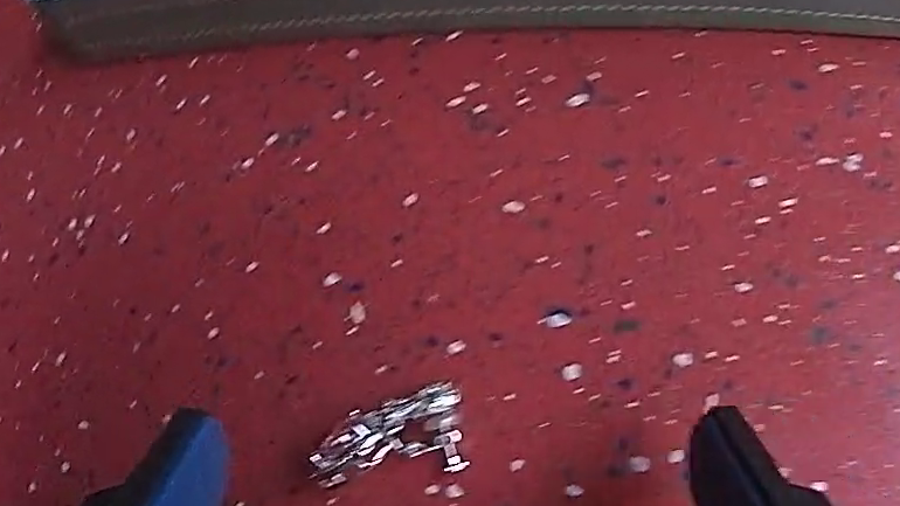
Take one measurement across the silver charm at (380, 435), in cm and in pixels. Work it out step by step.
Actual size ~ 2.7 cm
Opposite edges: (324, 442), (459, 426)
Apparent size = sqrt((459 - 324)**2 + (442 - 426)**2) = 136 px
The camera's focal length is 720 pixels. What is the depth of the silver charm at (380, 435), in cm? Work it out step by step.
Depth = focal length * actual size / apparent size = 720 * 2.7 / 136 = 14.3 cm
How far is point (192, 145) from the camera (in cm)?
19.9
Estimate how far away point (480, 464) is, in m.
0.142
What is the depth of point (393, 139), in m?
0.183
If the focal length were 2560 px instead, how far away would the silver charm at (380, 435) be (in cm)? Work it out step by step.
Depth = focal length * actual size / apparent size = 2560 * 2.7 / 136 = 50.8 cm
